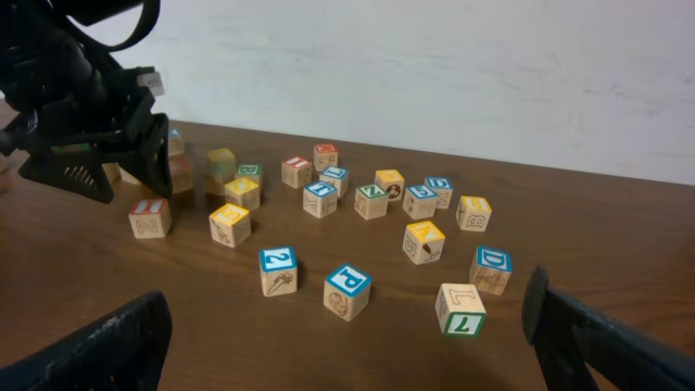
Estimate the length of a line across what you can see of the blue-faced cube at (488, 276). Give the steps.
Actual size ≈ 4.3 cm
Edge pixels: (485, 292), (496, 248)
Apparent size = √((496 − 485)² + (292 − 248)²) = 45 px
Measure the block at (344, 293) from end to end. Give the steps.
Actual size ≈ 4.0 cm
Edge pixels: (333, 310), (360, 271)
Apparent size = √((360 − 333)² + (310 − 271)²) = 47 px
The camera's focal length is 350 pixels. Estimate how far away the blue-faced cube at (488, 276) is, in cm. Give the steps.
Depth = focal length × actual size ÷ apparent size = 350 × 4.3 ÷ 45 = 33.4 cm
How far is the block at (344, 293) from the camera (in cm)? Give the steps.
Depth = focal length × actual size ÷ apparent size = 350 × 4.0 ÷ 47 = 29.8 cm
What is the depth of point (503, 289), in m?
0.332
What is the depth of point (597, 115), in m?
0.544
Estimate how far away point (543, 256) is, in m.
0.391
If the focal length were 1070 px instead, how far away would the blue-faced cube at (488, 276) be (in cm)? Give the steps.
Depth = focal length × actual size ÷ apparent size = 1070 × 4.3 ÷ 45 = 102.2 cm
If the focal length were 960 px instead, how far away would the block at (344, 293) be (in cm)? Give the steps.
Depth = focal length × actual size ÷ apparent size = 960 × 4.0 ÷ 47 = 81.7 cm
